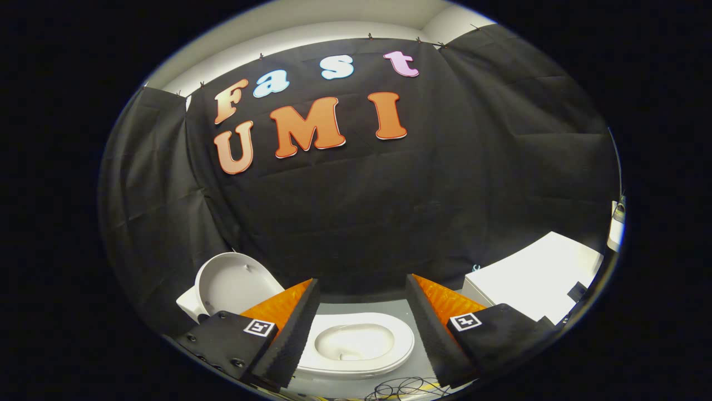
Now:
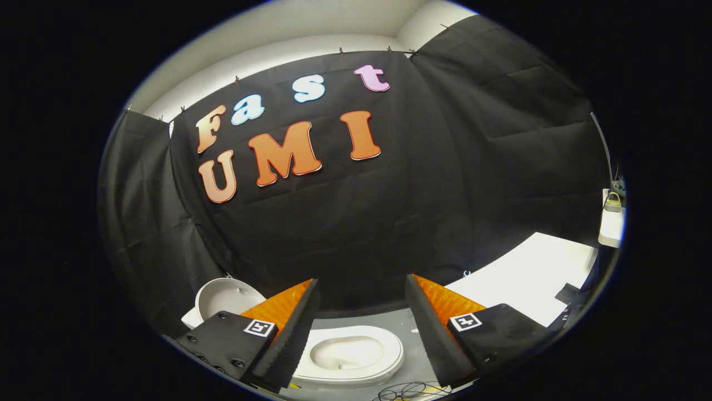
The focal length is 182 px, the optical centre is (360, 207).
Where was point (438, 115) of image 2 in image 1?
[466, 105]
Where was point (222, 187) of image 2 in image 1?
[238, 158]
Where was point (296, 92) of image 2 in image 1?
[323, 70]
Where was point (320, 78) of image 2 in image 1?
[349, 58]
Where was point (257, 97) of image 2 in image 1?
[282, 72]
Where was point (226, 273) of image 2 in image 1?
[231, 249]
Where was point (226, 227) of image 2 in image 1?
[237, 200]
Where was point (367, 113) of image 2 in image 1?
[395, 95]
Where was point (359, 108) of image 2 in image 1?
[387, 89]
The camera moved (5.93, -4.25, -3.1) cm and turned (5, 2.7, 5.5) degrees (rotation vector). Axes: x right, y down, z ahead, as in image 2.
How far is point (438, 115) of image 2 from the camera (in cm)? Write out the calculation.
In image 1: (466, 105)
Lens distortion: too large to triangulate
Estimated depth ≈ 103.9 cm
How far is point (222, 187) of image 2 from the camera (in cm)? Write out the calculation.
In image 1: (238, 158)
Lens distortion: too large to triangulate
Estimated depth ≈ 91.3 cm
